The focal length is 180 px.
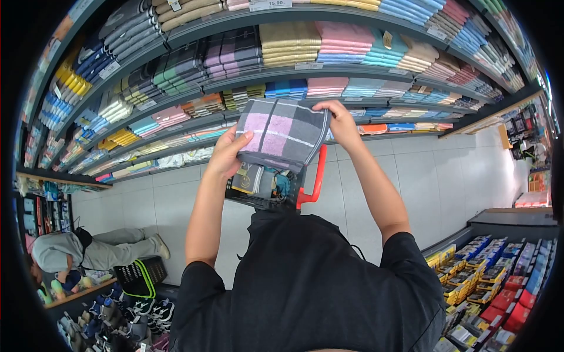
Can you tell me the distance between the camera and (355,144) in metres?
0.373

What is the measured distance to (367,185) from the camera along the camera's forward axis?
0.400 m

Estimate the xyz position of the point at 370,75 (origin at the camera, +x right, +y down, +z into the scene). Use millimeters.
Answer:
(372, -479, 665)

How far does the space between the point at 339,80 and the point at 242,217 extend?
134.5 centimetres

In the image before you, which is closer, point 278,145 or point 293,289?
point 293,289

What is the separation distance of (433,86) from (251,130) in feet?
3.629

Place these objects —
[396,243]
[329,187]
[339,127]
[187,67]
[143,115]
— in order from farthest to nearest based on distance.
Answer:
[329,187], [143,115], [187,67], [339,127], [396,243]

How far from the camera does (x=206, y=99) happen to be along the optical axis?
0.696 metres

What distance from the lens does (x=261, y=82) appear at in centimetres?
65.9

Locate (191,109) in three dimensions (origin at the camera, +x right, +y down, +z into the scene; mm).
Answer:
(-480, -348, 743)

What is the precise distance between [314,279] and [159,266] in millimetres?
2119

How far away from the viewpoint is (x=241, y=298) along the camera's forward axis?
0.720ft

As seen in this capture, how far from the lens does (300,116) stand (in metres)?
0.373

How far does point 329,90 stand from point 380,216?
2.137ft

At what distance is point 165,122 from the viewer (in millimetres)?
792

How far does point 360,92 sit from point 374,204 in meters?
0.689

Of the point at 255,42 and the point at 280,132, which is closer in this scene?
the point at 280,132

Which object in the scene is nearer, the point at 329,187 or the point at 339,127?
the point at 339,127

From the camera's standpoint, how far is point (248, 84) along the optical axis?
646 mm

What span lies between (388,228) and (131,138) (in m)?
1.359

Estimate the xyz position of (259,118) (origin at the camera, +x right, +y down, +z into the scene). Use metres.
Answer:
(-0.061, -0.129, 0.355)

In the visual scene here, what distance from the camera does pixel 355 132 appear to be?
375 millimetres

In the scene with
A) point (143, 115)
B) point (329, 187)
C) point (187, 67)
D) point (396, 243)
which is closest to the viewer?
point (396, 243)
